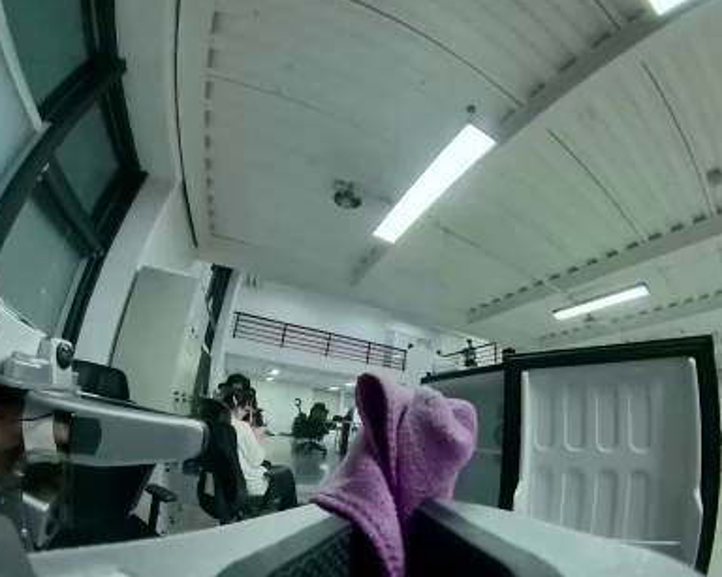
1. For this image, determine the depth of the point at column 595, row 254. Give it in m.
I'd say 2.44 m.
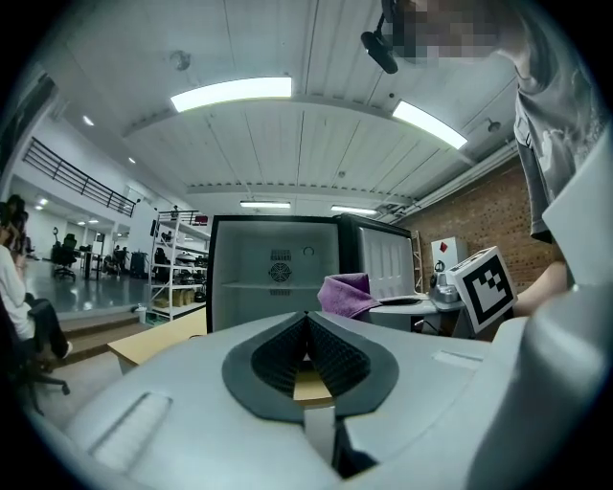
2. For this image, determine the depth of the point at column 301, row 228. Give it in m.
I'd say 0.47 m.
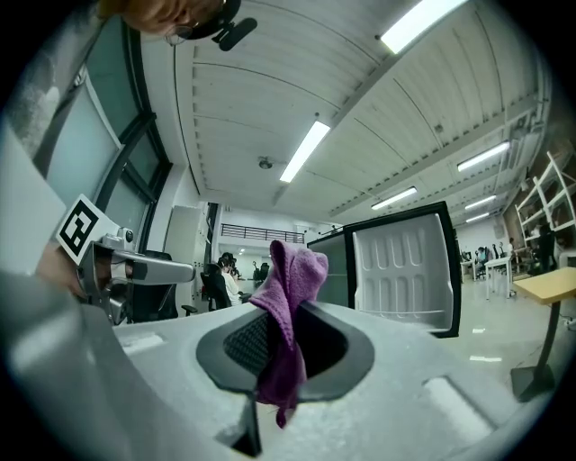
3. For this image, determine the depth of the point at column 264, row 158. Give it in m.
I'd say 1.82 m.
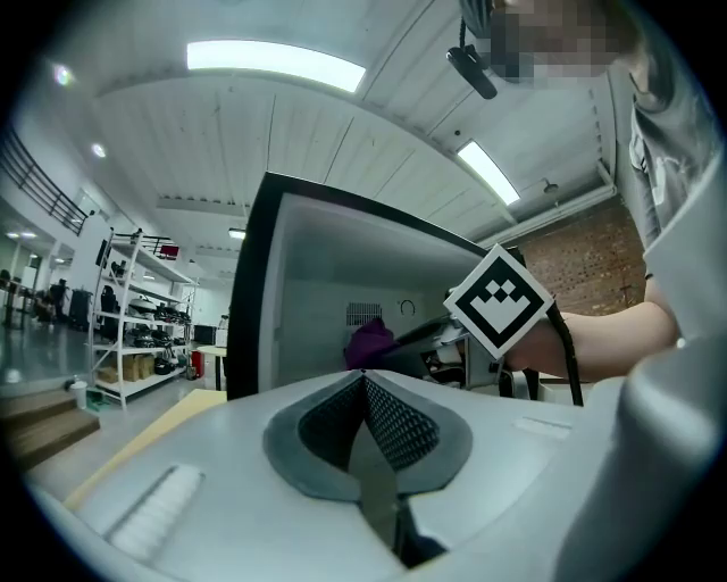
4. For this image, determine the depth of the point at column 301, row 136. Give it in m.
I'd say 1.33 m.
